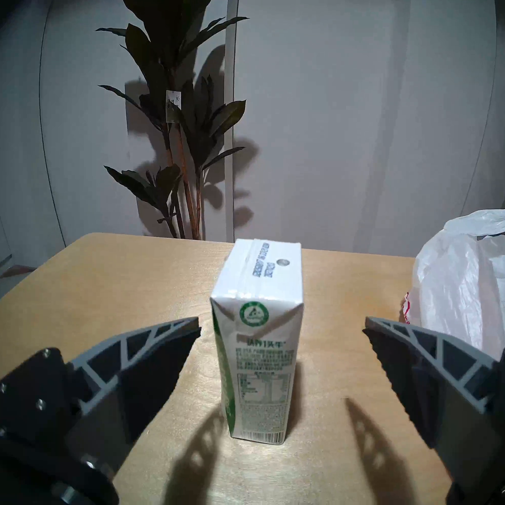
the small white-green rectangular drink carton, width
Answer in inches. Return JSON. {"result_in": 1.3}
